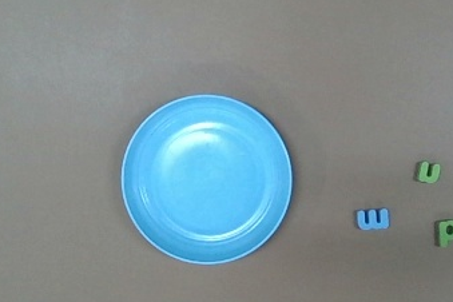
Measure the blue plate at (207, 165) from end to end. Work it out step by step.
Actual span ≈ 19.9 cm
Opposite edges: (122, 179), (291, 179)
Apparent span = 291 − 122 = 169 px
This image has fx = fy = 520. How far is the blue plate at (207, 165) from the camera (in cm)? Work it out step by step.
Depth = focal length × actual span / apparent span = 520 × 19.9 / 169 = 61.2 cm
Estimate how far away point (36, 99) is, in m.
0.62
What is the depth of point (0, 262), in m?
0.64
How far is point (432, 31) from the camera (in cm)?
61.3
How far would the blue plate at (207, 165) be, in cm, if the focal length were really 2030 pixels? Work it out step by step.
Depth = focal length × actual span / apparent span = 2030 × 19.9 / 169 = 239.0 cm
